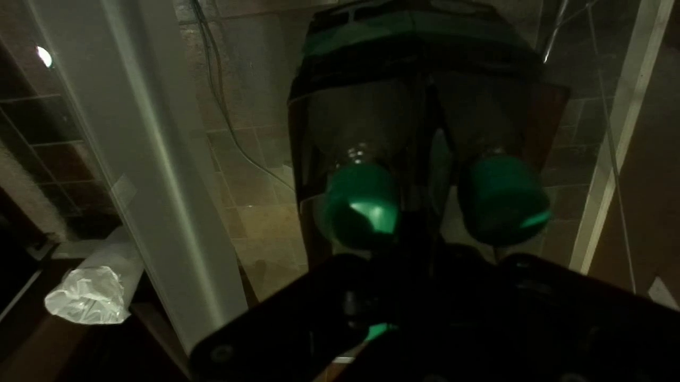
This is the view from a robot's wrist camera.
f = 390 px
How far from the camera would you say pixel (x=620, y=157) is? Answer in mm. 1074 millimetres
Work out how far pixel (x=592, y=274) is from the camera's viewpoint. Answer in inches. 52.3 inches
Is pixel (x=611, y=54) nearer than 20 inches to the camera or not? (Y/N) N
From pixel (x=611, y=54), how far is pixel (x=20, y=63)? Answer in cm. 157.6 centimetres
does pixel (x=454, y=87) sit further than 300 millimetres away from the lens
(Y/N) N
